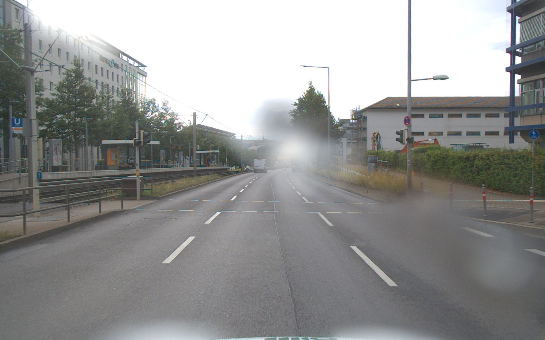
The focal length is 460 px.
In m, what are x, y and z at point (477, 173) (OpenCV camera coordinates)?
(11.68, 0.34, 26.64)

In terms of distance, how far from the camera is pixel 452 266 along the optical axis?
7026mm

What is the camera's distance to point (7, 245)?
8.02m

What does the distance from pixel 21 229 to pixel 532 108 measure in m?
30.5

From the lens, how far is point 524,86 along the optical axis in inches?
1192

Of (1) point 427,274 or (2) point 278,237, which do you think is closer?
(1) point 427,274

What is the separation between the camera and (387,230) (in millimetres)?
10929

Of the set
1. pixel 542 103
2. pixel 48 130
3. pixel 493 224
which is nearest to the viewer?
pixel 493 224

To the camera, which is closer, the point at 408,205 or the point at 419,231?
the point at 419,231

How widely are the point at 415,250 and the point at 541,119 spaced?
2490cm

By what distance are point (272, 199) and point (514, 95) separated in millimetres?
19571

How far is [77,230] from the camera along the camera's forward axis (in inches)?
410

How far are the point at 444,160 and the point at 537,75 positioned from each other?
7544 mm

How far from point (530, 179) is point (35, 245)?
20513 mm

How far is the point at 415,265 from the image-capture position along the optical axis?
23.4 feet

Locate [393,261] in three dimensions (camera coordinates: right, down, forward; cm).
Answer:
(190, 146, 749)

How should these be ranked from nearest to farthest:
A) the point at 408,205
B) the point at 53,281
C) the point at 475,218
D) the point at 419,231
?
1. the point at 53,281
2. the point at 419,231
3. the point at 475,218
4. the point at 408,205

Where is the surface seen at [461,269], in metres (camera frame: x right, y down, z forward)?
(2.78, 1.47, 6.91)

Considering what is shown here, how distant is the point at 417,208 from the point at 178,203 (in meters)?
8.91

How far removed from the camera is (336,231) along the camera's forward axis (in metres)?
10.6

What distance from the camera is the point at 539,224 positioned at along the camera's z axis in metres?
11.8

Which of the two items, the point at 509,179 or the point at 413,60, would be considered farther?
the point at 509,179

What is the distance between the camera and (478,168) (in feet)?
85.5
